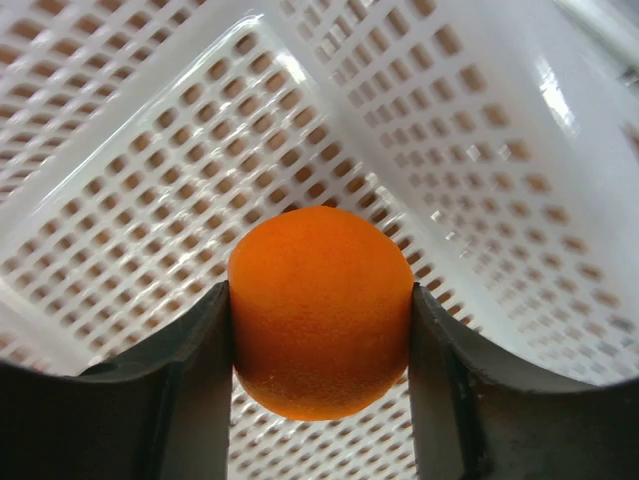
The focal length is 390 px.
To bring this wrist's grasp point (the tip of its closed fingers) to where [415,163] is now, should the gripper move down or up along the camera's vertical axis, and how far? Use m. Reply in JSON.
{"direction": "up", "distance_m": 0.051}

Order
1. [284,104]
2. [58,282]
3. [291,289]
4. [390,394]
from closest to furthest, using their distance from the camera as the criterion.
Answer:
[291,289] < [284,104] < [58,282] < [390,394]

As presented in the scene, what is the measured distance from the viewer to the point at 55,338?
0.203 metres

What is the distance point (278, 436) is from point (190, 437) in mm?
170

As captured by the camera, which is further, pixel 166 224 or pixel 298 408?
pixel 166 224

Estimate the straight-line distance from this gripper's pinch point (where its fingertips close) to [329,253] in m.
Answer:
0.032

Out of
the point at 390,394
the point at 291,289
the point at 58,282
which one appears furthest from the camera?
the point at 390,394

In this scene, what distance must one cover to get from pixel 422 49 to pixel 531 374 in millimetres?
79

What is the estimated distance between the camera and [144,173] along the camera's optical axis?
7.06 inches

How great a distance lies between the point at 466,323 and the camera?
21.0cm

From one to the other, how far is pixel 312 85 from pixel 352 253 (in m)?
0.086

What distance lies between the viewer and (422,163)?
150 millimetres

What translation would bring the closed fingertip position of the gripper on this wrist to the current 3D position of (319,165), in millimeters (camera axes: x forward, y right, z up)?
(31, -2, 55)

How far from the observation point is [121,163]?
0.178 meters

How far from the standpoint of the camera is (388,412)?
228mm

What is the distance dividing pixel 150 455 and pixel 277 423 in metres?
0.176

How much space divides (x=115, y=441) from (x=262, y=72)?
0.151m

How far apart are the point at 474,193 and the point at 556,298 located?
0.048 meters

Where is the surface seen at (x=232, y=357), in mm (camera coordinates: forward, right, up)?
(119, -29, -34)

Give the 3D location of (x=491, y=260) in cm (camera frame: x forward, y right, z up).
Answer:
(16.3, 6.8, -0.6)

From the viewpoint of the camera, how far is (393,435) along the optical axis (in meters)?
0.234

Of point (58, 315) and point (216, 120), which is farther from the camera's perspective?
point (58, 315)

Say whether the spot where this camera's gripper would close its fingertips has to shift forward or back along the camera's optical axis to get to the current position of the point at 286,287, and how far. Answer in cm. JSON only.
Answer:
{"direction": "back", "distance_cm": 3.3}

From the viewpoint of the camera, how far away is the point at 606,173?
0.279 feet

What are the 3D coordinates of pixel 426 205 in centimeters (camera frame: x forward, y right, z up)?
(18.1, 4.6, 1.9)

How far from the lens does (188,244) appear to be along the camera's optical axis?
0.626 ft
